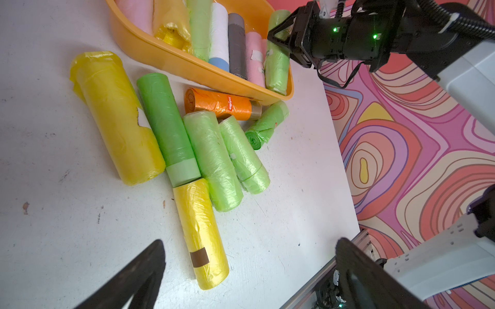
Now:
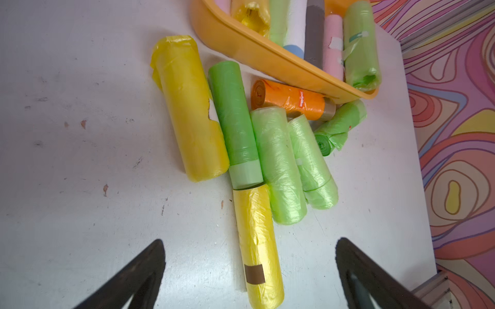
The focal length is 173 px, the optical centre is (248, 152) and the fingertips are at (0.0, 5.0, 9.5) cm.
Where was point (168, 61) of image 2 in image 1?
[89, 75]
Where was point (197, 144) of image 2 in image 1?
[129, 150]
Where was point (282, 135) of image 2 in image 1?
[213, 134]
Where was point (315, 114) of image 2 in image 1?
[244, 115]
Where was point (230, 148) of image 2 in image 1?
[164, 151]
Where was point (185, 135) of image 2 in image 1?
[115, 143]
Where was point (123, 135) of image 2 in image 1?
[43, 149]
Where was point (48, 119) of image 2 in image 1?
out of view
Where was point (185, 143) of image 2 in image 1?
[116, 150]
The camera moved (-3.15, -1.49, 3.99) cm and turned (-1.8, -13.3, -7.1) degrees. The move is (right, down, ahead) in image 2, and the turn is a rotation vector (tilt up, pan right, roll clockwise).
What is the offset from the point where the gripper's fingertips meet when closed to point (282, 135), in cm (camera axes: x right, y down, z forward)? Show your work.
In image 1: (213, 134)
Lens distortion: small
With the camera's turn undone = (213, 134) rotated by (1.8, 13.3, 7.1) degrees = (256, 127)
Parallax in x = 256 - 282 = -26 px
Pixels from centre = 256 - 248 = 8 px
Depth = (focal length * move right - pixels from centre * move ahead) / parallax = (173 * (-3.15) - 8 * 3.99) / (-26) = (-544.95 - 31.92) / (-26) = -576.87 / (-26) = 22.2 cm
Right of the camera: about 4.4 cm
Down from the camera: about -1.9 cm
From the fingertips = (right, down, depth) - fingertips = (4.4, -1.9, 22.2) - (0.0, 5.0, 9.5) = (4.4, -6.9, 12.7) cm
Would the fingertips close on that exact spot? no
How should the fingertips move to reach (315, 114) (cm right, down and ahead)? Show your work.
In image 1: (244, 115)
Lens distortion: small
With the camera's turn undone = (244, 115) rotated by (1.8, 13.3, 7.1) degrees = (290, 111)
Parallax in x = 290 - 315 = -25 px
Pixels from centre = 290 - 248 = 42 px
Depth = (focal length * move right - pixels from centre * move ahead) / parallax = (173 * (-3.15) - 42 * 3.99) / (-25) = (-544.95 - 167.58) / (-25) = -712.53 / (-25) = 28.5 cm
Right of the camera: about 11.1 cm
Down from the camera: about -5.8 cm
From the fingertips = (right, down, depth) - fingertips = (11.1, -5.8, 28.5) - (0.0, 5.0, 9.5) = (11.1, -10.8, 19.0) cm
Would the fingertips close on that exact spot? no
